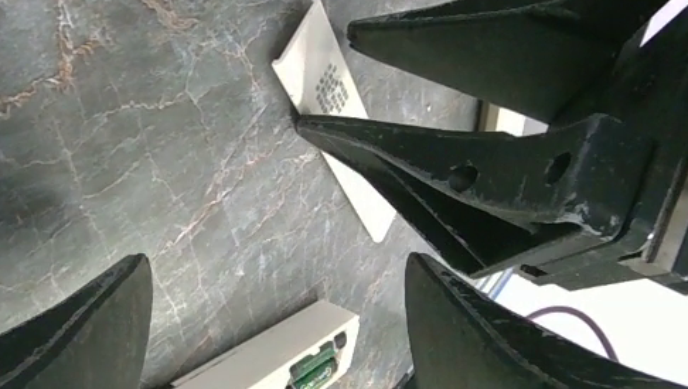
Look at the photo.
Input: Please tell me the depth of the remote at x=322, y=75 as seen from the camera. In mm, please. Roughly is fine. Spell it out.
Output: two hundred eighteen millimetres
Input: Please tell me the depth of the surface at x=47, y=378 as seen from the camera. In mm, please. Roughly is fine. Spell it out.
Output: seventy-nine millimetres
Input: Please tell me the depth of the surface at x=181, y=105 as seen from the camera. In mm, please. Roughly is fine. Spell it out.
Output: one hundred sixty-four millimetres
